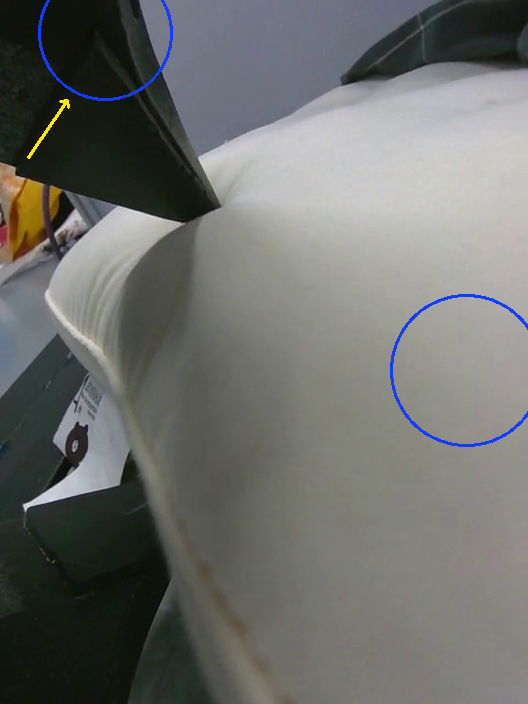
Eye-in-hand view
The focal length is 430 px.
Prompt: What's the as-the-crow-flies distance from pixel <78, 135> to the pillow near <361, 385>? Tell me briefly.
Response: The distance separating pixel <78, 135> and the pillow near <361, 385> is roughly 0.080 metres.

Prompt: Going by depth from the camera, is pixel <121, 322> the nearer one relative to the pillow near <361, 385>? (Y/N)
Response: N

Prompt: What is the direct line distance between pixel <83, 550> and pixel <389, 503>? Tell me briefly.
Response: The distance of pixel <83, 550> from pixel <389, 503> is about 0.061 metres.

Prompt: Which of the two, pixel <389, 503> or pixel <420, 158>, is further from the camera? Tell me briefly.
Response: When pixel <389, 503> and pixel <420, 158> are compared by camera distance, the farther is pixel <420, 158>.

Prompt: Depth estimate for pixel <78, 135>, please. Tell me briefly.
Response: Pixel <78, 135> has a depth from the camera of 0.092 metres.

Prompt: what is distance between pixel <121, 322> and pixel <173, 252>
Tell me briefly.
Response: Pixel <121, 322> and pixel <173, 252> are 0.027 metres apart.

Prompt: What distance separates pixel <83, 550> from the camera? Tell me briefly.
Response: Relative to the camera, pixel <83, 550> sits at a depth of 0.086 metres.

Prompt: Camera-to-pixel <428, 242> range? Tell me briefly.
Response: Pixel <428, 242> sits 0.104 metres from the camera.

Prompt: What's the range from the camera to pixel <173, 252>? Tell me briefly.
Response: From the viewpoint of this photo, pixel <173, 252> is 0.134 metres away.

